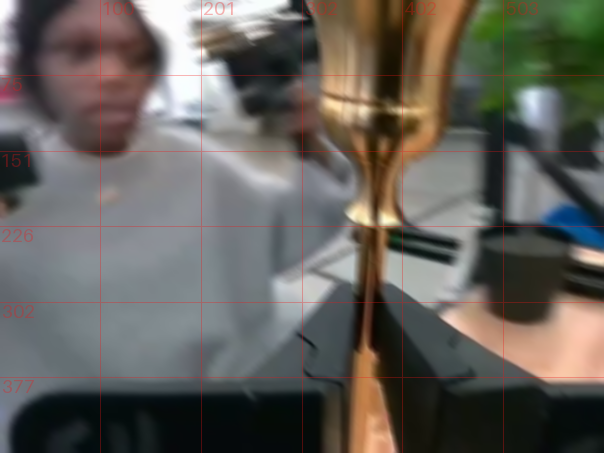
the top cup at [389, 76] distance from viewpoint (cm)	8.0
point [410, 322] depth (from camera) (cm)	7.9
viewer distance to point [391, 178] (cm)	8.8
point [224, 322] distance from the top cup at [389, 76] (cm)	50.3
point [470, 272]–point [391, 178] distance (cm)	54.1
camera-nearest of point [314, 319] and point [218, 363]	point [314, 319]
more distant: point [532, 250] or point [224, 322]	point [224, 322]
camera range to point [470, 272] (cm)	57.6
